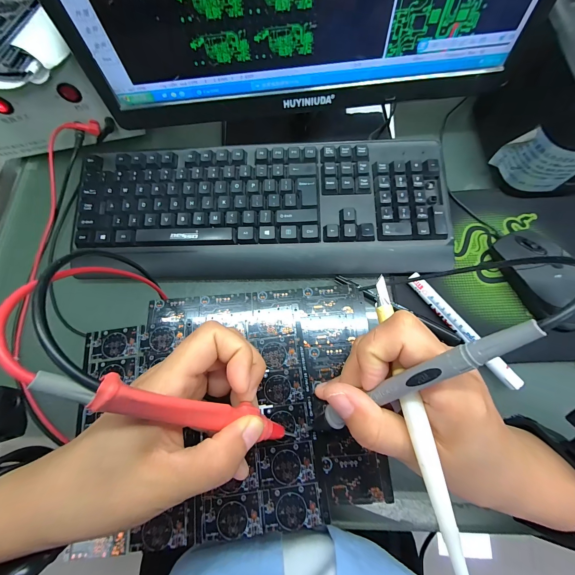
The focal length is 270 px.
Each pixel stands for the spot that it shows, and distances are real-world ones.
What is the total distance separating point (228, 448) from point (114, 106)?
14.31 inches

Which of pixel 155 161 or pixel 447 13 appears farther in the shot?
pixel 155 161

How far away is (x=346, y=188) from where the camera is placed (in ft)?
1.022

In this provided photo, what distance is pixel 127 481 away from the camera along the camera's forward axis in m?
0.122

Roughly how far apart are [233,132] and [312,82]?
160 millimetres

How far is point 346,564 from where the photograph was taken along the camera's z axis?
19.3 centimetres

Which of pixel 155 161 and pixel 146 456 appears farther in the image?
pixel 155 161

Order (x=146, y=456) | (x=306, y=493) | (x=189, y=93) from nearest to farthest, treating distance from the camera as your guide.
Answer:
(x=146, y=456)
(x=306, y=493)
(x=189, y=93)

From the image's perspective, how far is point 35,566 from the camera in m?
0.133

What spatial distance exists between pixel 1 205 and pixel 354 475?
531mm

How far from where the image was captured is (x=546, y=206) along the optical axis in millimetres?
326

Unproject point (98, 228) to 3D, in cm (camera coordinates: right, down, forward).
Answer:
(-22.1, -6.9, 31.6)

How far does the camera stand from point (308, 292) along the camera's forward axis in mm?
221

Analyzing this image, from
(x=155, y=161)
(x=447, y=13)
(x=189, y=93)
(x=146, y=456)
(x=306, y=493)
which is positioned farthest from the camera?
(x=155, y=161)

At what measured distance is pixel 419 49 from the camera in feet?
0.876

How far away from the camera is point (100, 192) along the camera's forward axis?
32.3 centimetres

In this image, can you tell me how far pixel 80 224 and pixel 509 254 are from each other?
1.588ft

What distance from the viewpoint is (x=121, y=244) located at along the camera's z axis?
312 mm

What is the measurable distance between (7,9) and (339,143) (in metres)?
0.340

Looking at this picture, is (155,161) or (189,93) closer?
(189,93)

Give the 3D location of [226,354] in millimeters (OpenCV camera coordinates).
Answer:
(-33, 37, 149)

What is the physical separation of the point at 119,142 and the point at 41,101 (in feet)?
0.274

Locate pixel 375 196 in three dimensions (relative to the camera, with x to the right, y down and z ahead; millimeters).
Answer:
(101, -104, 310)
